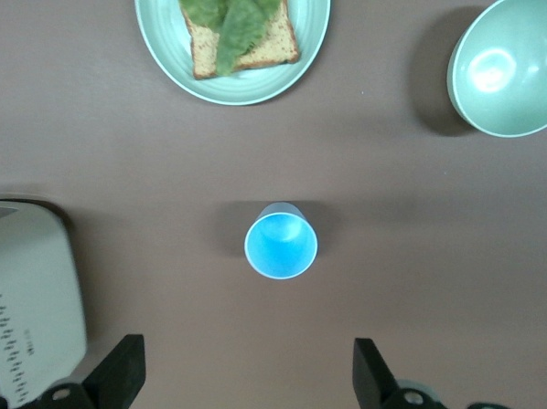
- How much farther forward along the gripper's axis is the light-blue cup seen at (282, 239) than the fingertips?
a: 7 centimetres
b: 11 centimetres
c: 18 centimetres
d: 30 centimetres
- d: 30 centimetres
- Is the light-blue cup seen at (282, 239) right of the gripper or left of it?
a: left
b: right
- b: right
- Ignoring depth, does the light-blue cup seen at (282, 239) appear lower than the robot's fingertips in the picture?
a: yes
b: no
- b: no
